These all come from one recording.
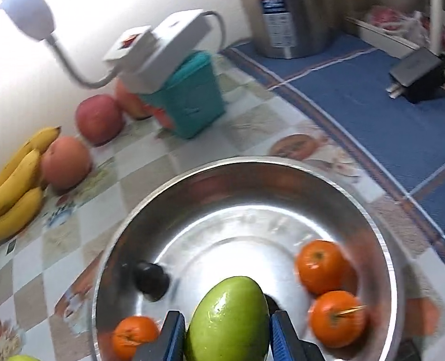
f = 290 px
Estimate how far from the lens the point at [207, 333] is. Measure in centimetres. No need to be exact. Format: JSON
{"answer_cm": 10}
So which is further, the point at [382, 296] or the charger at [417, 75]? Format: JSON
{"answer": "charger at [417, 75]"}
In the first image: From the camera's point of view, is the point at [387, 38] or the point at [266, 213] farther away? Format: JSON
{"answer": "point at [387, 38]"}
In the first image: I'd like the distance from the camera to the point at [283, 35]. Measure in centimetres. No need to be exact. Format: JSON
{"answer_cm": 38}
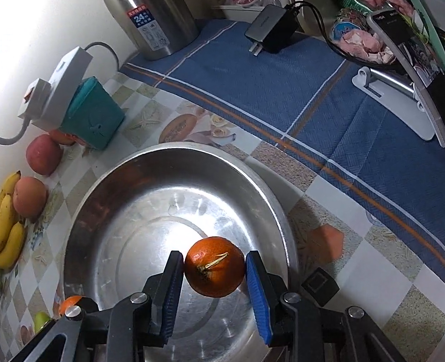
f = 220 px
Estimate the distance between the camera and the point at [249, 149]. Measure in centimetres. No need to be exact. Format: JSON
{"answer_cm": 20}
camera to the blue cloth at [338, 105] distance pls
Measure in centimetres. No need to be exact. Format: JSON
{"answer_cm": 20}
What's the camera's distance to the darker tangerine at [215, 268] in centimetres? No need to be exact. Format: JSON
{"answer_cm": 11}
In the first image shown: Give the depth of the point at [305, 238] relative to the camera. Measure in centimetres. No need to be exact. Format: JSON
{"answer_cm": 21}
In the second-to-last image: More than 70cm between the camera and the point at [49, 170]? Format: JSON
{"answer": false}
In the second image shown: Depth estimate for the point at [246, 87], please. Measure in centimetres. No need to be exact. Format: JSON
{"answer_cm": 24}
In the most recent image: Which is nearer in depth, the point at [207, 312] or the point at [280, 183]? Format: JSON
{"answer": "point at [207, 312]"}
